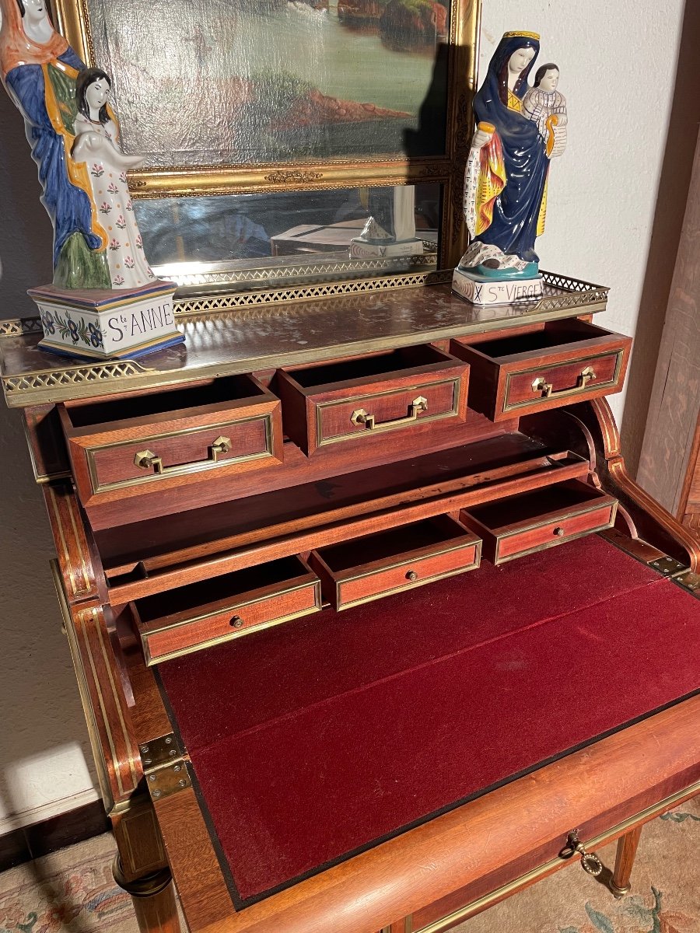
1. Give me the range from the camera to the christ child figure. [feet] No need to be exact.
around 4 ft
2. Which would measure longer end to end, the christ child figure or the porcelain figurine seen at (505, 181)?
the porcelain figurine
3. Is the small wooden drawer seen at (172, 438) nearer the camera than the porcelain figurine seen at (505, 181), or is it the reverse?
the small wooden drawer
4. In this image, is the christ child figure narrower than 0.1 ft? (yes/no)
no
